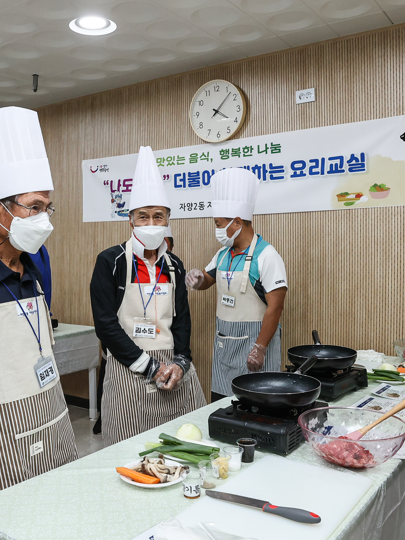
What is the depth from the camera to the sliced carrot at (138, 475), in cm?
141.6
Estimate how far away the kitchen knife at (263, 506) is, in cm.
123.5
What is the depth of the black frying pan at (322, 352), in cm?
239.6
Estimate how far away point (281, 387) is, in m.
1.862
